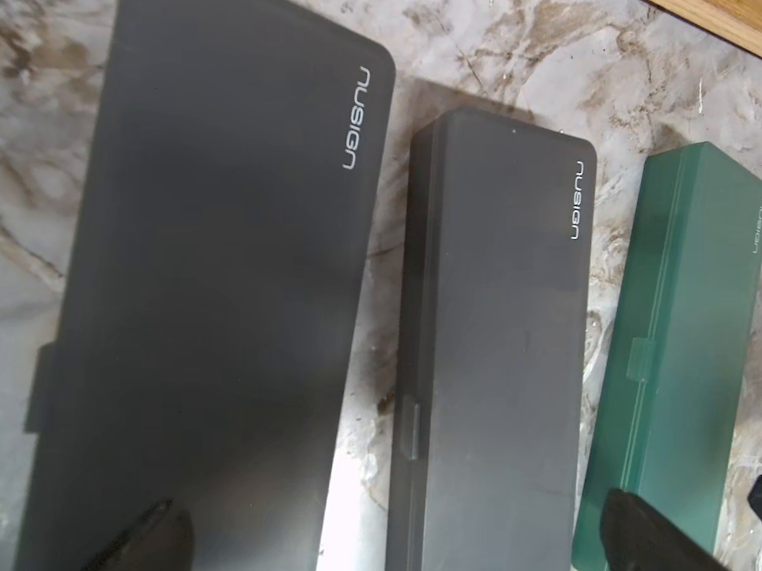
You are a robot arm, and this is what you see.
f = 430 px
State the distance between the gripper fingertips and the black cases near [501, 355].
2.6 inches

